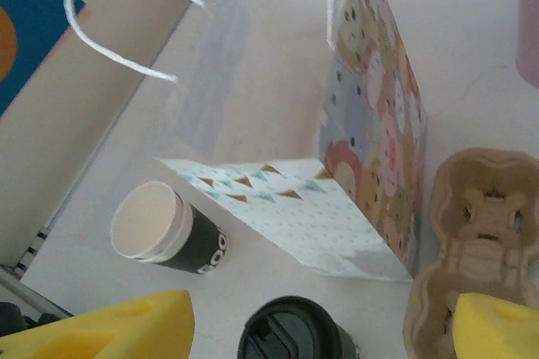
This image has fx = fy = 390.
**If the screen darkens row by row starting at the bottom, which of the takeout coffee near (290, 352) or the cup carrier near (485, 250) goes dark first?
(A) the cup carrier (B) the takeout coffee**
B

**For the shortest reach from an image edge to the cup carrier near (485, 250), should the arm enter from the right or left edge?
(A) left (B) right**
B

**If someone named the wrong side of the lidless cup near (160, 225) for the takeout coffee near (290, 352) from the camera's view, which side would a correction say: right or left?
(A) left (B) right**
B

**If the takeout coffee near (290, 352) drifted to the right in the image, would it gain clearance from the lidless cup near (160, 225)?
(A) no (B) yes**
B

